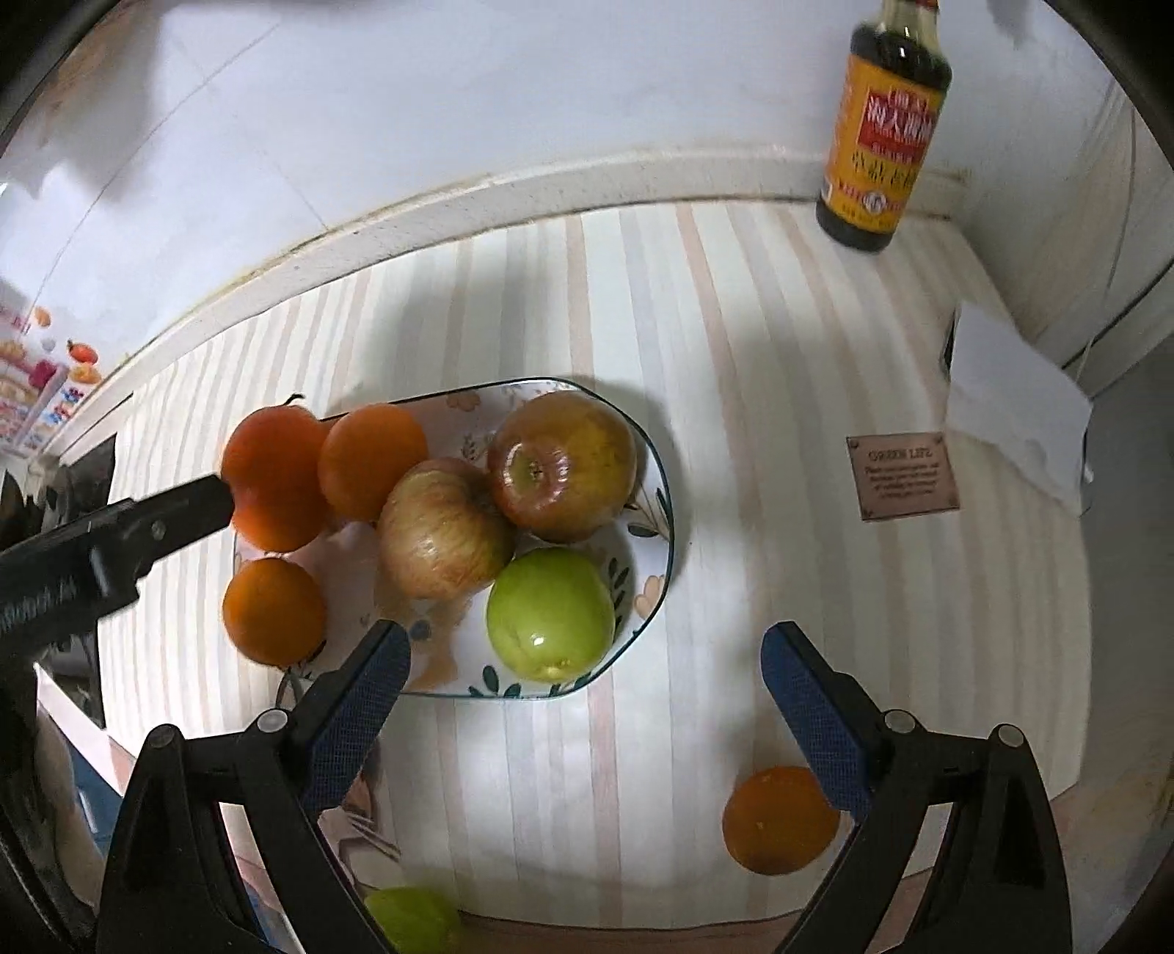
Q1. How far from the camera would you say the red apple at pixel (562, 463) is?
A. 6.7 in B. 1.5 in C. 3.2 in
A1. A. 6.7 in

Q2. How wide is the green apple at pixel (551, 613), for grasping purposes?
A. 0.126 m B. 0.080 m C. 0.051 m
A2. C. 0.051 m

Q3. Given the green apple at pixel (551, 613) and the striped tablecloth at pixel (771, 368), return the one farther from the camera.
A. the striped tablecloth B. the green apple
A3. A. the striped tablecloth

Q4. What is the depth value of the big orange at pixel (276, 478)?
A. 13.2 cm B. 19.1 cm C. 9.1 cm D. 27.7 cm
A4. B. 19.1 cm

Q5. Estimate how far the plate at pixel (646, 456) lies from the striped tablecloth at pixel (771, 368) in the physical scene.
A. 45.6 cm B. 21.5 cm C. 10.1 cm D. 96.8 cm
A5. C. 10.1 cm

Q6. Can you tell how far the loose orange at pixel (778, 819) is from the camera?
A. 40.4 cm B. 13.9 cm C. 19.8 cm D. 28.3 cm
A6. B. 13.9 cm

